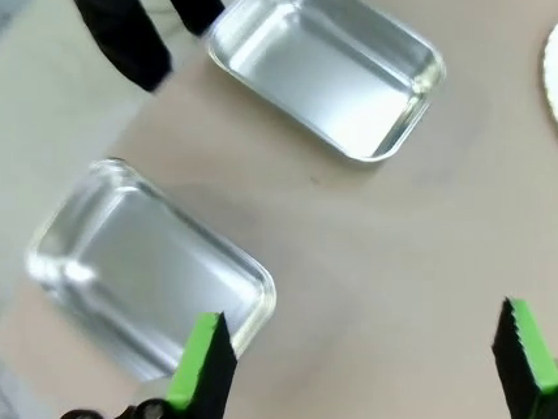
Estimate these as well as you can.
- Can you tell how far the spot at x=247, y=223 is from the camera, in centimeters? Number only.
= 41.0
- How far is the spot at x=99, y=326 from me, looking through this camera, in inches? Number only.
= 15.0
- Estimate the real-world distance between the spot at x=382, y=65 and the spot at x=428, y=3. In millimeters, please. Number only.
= 97
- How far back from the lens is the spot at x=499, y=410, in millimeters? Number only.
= 373
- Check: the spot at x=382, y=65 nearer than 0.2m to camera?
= No.
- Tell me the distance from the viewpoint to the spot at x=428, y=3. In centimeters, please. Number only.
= 44.6
